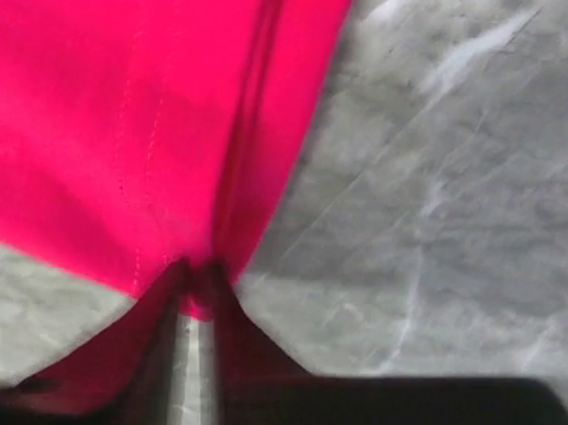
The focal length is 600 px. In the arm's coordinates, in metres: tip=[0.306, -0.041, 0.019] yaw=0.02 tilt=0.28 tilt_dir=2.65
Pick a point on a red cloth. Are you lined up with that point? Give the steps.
Red cloth: pixel (56, 49)
Going straight down, the gripper lands at: (201, 258)
Gap right in the image ≈ -0.028 m
Gap up in the image ≈ 0.057 m
Image right, in the arm's axes = (cos(yaw), sin(yaw)) = (cos(0.02), sin(0.02)) = (1.000, 0.020)
Image up, in the arm's axes = (-sin(yaw), cos(yaw)) = (-0.020, 1.000)
Move = gap right × image right + gap up × image up = -0.028 × (1.000, 0.020) + 0.057 × (-0.020, 1.000) = (-0.029, 0.056) m
Goal = tip + move = (0.306, -0.041) + (-0.029, 0.056) = (0.277, 0.015) m
Distance to move = √((-0.029)² + 0.056²) = 0.063 m
Lined up (within 0.02 m)? 0.063 ≥ 0.02, so no
